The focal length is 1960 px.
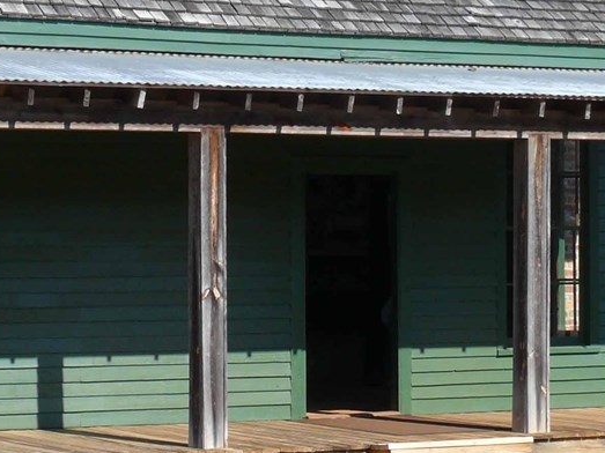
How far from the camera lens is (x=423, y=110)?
13.6m

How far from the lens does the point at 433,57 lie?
51.4 feet

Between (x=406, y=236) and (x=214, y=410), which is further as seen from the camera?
(x=406, y=236)

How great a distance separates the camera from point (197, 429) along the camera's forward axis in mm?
13146

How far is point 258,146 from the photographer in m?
15.2

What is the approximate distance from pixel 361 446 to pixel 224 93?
2.73 meters

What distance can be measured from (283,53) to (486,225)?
2376 millimetres

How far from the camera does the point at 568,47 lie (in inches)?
637

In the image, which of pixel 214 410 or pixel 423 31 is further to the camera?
pixel 423 31

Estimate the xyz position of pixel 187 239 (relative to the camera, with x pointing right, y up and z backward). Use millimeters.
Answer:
(-828, -96, -14157)

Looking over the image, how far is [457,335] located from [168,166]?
113 inches

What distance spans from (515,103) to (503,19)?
2.44m

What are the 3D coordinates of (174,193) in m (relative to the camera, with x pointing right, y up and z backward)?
(-0.98, 0.25, -15.01)

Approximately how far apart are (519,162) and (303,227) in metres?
2.02

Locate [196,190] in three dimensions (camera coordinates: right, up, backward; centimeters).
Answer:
(-71, 24, -1309)

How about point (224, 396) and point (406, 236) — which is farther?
point (406, 236)

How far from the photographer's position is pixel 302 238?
15487mm

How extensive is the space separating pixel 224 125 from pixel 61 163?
202cm

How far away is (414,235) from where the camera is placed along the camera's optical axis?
15.9 m

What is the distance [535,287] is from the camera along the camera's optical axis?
1420cm

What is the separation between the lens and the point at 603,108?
14215 millimetres
